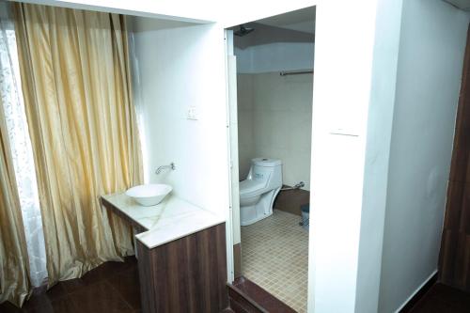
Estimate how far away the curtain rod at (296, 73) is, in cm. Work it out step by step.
Edges: (279, 73), (313, 71)
Actual size ≈ 35.7 cm
Apparent size = sqrt((313 - 279)^2 + (73 - 71)^2) = 34 px
Focal length ≈ 320 px
Distance = focal length * actual size / apparent size = 320 * 35.7 / 34 = 336.0 cm
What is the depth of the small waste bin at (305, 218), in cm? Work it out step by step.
Edges: (307, 203), (306, 229)
Actual size ≈ 27.9 cm
Apparent size = sqrt((307 - 306)^2 + (229 - 203)^2) = 26 px
Distance = focal length * actual size / apparent size = 320 * 27.9 / 26 = 343.4 cm
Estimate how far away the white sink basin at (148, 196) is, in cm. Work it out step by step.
Edges: (125, 194), (172, 189)
Actual size ≈ 38.9 cm
Apparent size = sqrt((172 - 125)^2 + (194 - 189)^2) = 47 px
Distance = focal length * actual size / apparent size = 320 * 38.9 / 47 = 264.9 cm
